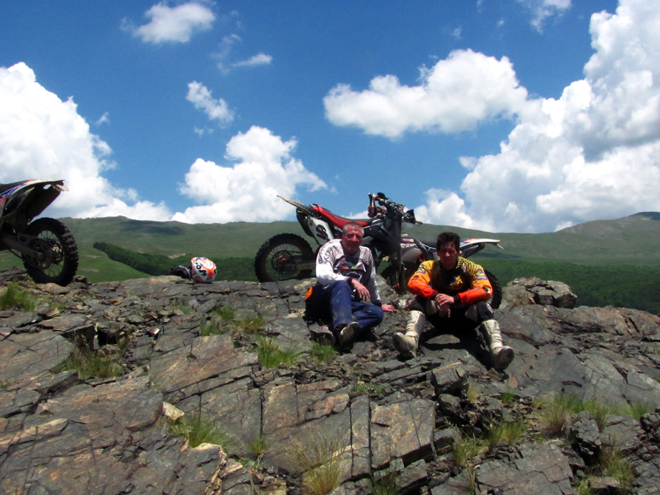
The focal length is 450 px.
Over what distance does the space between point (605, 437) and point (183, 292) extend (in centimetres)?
754

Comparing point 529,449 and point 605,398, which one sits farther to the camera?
point 605,398

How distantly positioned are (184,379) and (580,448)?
406 cm

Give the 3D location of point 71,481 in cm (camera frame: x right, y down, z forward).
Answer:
(-181, 164, 313)

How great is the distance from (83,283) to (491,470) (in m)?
8.53

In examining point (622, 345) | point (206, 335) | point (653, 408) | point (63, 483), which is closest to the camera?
point (63, 483)

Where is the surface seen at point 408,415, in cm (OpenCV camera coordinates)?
(74, 160, 425)

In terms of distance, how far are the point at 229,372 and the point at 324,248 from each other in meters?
2.50

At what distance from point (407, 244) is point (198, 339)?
5357 millimetres

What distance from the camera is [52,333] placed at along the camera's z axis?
18.5ft

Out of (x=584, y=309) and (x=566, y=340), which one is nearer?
(x=566, y=340)

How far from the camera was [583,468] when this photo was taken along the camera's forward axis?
390 cm

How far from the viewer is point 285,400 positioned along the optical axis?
4.60m

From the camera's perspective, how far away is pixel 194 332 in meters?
6.37

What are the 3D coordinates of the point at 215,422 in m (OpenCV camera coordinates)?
(-1.10, 1.69, 4.31)

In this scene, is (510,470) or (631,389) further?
(631,389)

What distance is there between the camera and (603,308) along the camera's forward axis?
396 inches

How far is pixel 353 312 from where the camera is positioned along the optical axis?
21.2ft

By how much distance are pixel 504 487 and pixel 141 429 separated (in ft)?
9.96

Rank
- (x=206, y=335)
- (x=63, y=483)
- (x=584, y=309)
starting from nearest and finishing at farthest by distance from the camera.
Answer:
(x=63, y=483) < (x=206, y=335) < (x=584, y=309)

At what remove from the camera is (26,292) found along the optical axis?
25.2 ft

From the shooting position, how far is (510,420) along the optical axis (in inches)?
169

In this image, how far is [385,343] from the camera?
249 inches
